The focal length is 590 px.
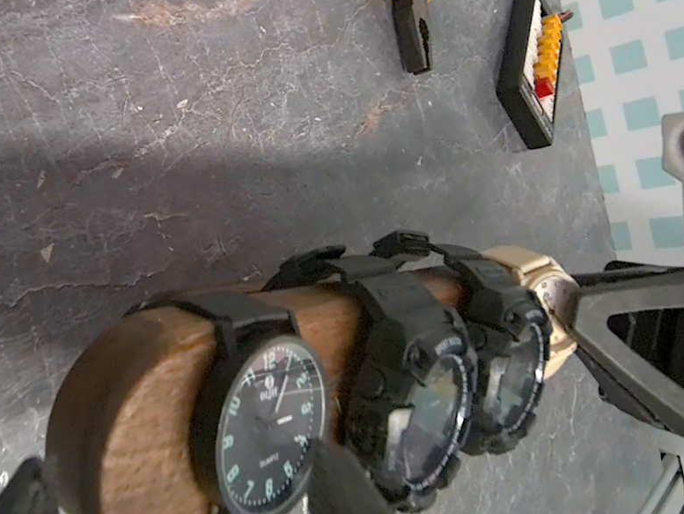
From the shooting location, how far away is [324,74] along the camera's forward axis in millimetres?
335

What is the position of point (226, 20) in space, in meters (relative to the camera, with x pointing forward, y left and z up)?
(0.274, 0.055, 0.108)

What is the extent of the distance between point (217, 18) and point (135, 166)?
0.090 metres

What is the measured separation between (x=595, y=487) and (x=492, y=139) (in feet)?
0.895

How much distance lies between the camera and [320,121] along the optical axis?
0.328 metres

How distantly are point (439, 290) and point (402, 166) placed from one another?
0.177 m

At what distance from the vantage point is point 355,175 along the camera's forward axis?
0.350 m

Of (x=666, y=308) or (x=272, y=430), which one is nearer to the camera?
(x=272, y=430)

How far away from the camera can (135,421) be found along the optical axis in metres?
0.120

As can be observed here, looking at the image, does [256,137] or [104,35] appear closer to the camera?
[104,35]

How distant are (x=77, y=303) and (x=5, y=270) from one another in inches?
1.15

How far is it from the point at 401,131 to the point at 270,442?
0.282 meters

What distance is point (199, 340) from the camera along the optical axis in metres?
0.133

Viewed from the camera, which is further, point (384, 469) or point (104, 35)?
point (104, 35)

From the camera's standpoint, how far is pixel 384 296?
0.187 m

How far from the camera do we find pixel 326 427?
161 millimetres

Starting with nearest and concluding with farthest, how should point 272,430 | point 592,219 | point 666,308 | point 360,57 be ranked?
point 272,430 < point 666,308 < point 360,57 < point 592,219

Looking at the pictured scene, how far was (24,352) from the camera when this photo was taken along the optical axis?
0.182m

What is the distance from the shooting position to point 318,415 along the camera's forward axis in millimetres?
160

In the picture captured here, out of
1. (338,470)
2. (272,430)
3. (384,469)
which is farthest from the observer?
(384,469)

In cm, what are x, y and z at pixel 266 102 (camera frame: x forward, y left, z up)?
(29.2, 3.8, 7.3)

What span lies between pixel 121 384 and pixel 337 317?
71 mm

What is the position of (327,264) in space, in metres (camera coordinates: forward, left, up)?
(0.197, 0.006, -0.002)
